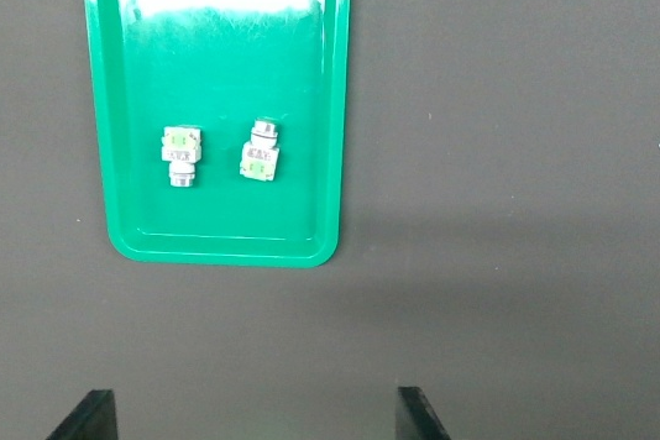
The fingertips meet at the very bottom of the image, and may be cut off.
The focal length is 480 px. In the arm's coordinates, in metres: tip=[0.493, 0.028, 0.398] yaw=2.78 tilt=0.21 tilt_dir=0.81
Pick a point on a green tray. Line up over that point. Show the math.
Green tray: pixel (216, 35)
Going straight down, the gripper lands at: (307, 196)
Gap right in the image ≈ -0.094 m
Gap up in the image ≈ 0.175 m
Image right, in the arm's axes = (cos(yaw), sin(yaw)) = (cos(2.78), sin(2.78)) = (-0.935, 0.354)
Image up, in the arm's axes = (-sin(yaw), cos(yaw)) = (-0.354, -0.935)
Move = gap right * image right + gap up * image up = -0.094 * (-0.935, 0.354) + 0.175 * (-0.354, -0.935) = (0.026, -0.197) m
New position = tip + move = (0.493, 0.028) + (0.026, -0.197) = (0.519, -0.169) m
Distance to move = sqrt(0.026^2 + (-0.197)^2) = 0.199 m
Lined up already (within 0.02 m)? 0.199 >= 0.02, so no
